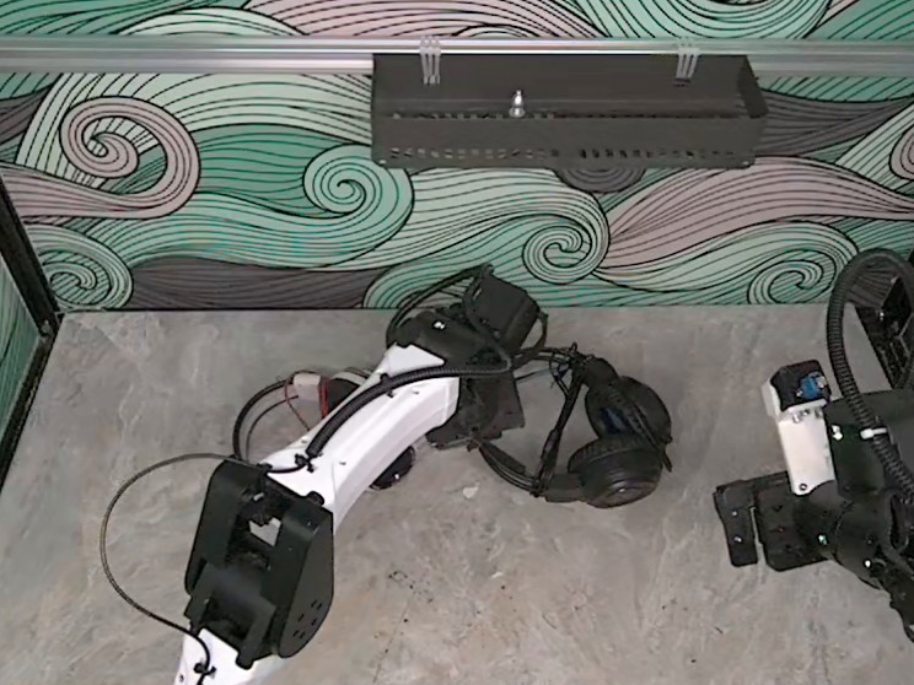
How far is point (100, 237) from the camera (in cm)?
120.0
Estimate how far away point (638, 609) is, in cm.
95.9
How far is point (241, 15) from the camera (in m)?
0.962
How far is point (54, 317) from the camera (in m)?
1.253
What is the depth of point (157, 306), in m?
1.279
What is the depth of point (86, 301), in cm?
128.2
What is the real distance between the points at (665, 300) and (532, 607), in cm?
53.6
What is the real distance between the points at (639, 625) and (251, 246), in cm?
72.3
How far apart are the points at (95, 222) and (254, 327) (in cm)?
24.7
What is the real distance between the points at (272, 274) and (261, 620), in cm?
71.5
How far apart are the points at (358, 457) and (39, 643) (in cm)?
50.2
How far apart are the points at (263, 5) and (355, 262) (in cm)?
36.1
